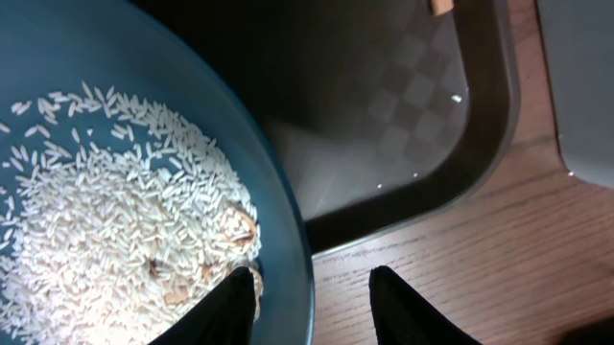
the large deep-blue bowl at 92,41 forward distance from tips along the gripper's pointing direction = 1.9 in.
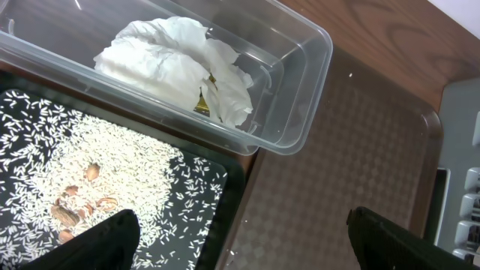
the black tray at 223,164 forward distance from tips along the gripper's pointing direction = 7.2 in.
